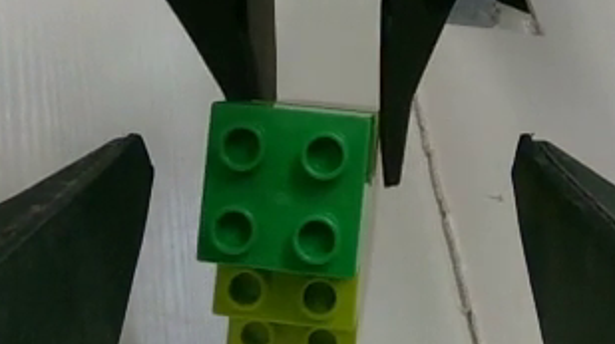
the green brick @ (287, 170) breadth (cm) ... 3
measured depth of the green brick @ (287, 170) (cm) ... 15
